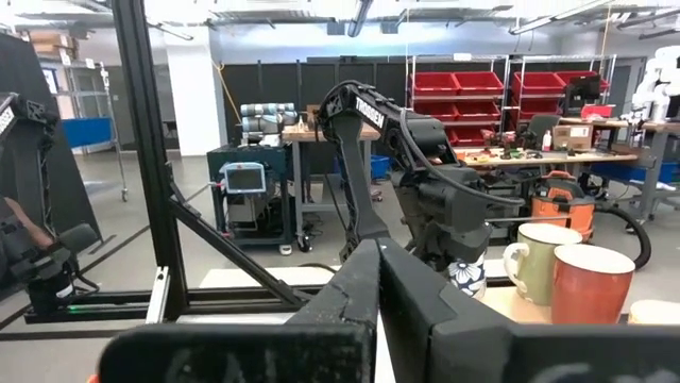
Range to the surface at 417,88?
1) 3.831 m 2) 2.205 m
1)
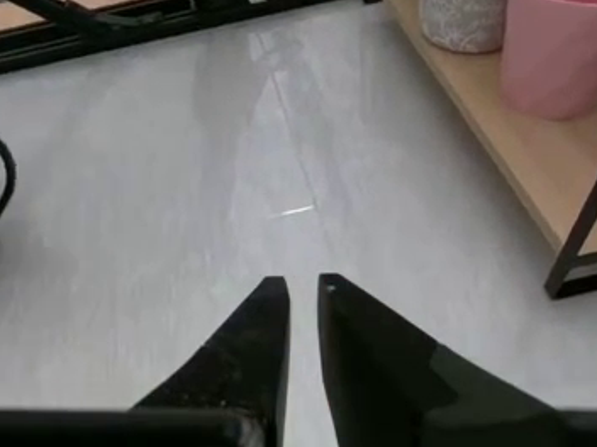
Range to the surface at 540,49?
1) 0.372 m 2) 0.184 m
1)
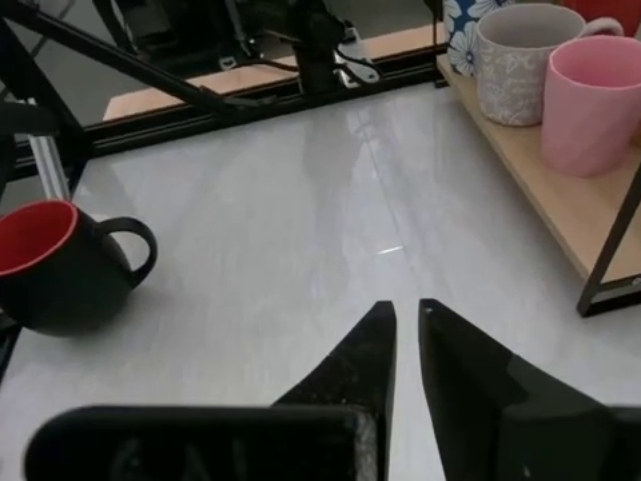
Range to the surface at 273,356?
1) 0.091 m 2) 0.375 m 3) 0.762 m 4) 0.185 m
2)
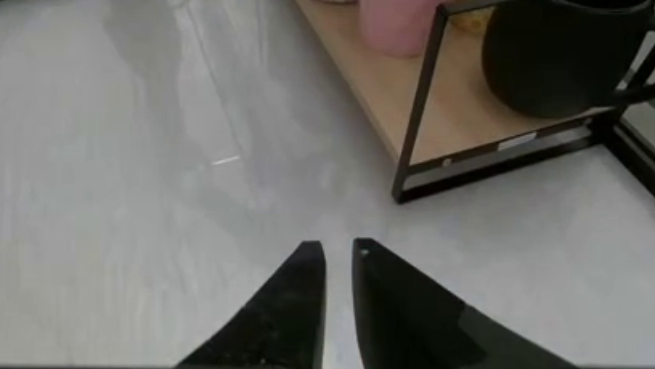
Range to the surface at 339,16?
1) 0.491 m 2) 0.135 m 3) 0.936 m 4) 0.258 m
1)
